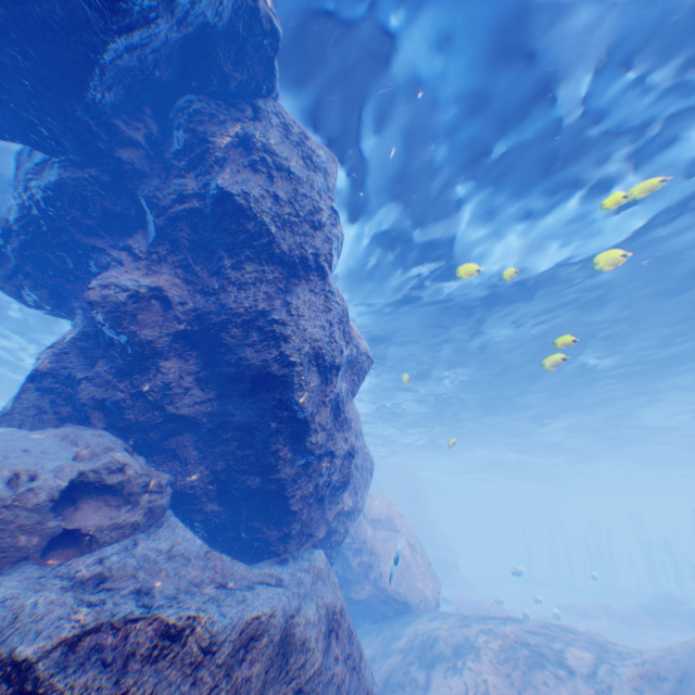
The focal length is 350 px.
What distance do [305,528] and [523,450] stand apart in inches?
1348

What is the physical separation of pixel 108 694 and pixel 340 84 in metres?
10.1

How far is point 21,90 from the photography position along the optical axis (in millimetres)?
5465

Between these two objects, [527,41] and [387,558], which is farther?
[387,558]

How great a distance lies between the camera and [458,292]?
13.7m

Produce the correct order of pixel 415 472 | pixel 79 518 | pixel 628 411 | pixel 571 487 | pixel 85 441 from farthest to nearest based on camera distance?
pixel 571 487
pixel 415 472
pixel 628 411
pixel 85 441
pixel 79 518

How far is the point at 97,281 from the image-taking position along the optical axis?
6.25m

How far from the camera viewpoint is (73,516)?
5258 mm

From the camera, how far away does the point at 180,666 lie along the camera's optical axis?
3486 millimetres

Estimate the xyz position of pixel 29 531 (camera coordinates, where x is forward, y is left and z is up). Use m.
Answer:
(4.59, 4.20, -2.43)

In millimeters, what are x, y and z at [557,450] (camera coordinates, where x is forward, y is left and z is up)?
(34781, -21032, -10271)

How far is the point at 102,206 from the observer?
6.77m

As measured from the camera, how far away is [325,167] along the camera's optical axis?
25.5ft

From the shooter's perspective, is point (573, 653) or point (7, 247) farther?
point (573, 653)

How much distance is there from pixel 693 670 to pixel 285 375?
31.5 feet

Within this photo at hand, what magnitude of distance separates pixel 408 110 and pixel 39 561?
10.5 meters

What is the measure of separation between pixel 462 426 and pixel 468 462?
15.6 metres

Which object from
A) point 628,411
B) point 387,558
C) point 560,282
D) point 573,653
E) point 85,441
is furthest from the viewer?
point 628,411

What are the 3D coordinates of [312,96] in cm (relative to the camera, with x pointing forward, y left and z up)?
(784, 80, 567)

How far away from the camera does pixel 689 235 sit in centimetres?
1064

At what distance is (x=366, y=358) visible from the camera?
9.33m

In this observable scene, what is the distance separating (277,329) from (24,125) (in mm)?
5421

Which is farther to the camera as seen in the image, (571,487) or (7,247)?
(571,487)
